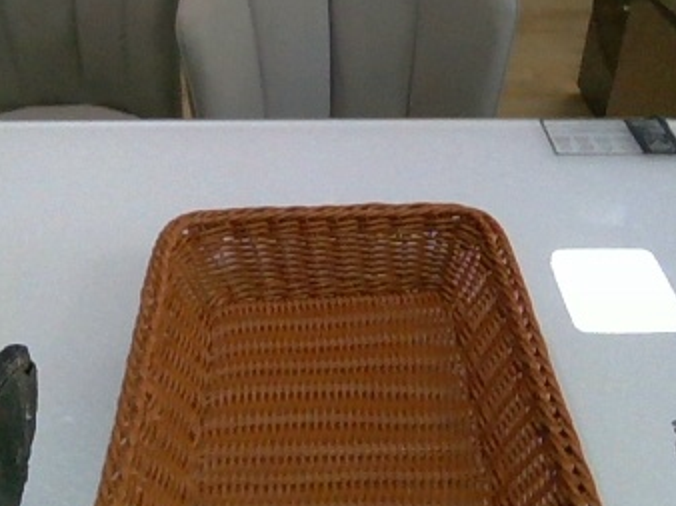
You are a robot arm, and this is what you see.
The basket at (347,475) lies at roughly 46.1 cm from the camera.
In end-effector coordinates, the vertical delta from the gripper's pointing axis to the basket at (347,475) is 30.2 cm down.
